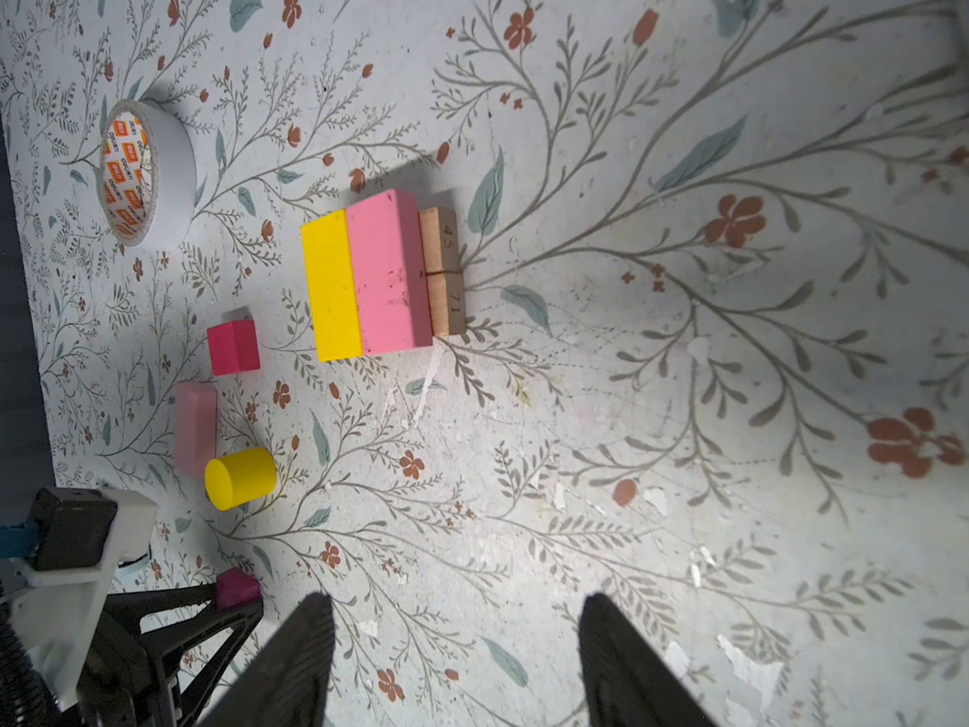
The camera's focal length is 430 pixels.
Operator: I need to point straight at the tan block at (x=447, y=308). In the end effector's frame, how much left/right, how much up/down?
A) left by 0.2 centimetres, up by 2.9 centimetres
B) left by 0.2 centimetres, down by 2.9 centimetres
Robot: A
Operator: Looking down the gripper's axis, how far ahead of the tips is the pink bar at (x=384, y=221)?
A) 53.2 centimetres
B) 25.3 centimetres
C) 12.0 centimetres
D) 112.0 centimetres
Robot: C
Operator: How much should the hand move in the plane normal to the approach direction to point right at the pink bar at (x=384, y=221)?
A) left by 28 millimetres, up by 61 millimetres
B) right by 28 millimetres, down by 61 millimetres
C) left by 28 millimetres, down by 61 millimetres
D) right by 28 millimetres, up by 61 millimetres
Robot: A
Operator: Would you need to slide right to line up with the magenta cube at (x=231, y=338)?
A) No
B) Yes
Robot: A
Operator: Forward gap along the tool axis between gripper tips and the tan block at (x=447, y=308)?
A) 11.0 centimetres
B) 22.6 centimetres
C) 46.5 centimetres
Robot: A
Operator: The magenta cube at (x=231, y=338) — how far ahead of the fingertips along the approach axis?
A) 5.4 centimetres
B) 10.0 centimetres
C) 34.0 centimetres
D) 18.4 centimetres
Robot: D
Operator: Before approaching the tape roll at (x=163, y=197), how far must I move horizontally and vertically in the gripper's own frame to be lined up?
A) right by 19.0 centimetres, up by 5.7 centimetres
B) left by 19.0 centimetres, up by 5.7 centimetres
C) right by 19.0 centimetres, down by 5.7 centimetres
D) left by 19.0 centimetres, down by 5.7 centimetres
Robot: B
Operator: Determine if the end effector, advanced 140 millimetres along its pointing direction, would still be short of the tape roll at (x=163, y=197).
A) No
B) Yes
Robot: B
